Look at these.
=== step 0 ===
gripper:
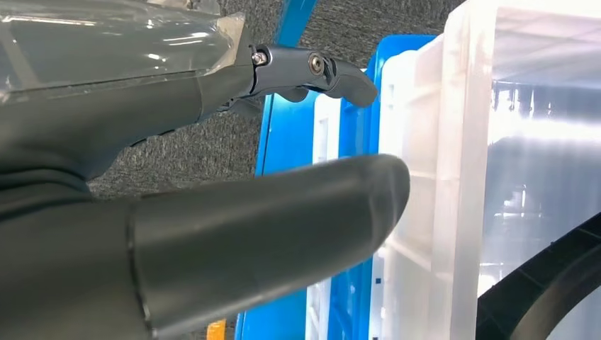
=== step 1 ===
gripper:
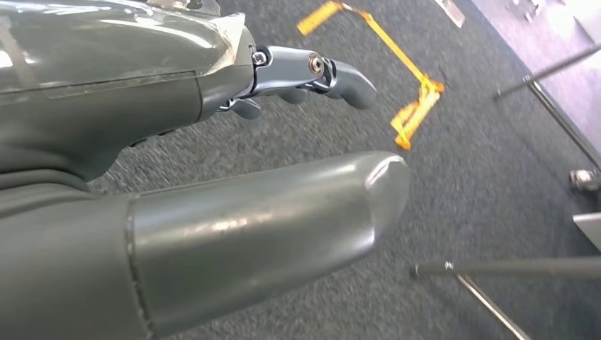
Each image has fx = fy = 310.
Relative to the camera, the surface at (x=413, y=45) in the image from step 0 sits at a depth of 10.3 in.
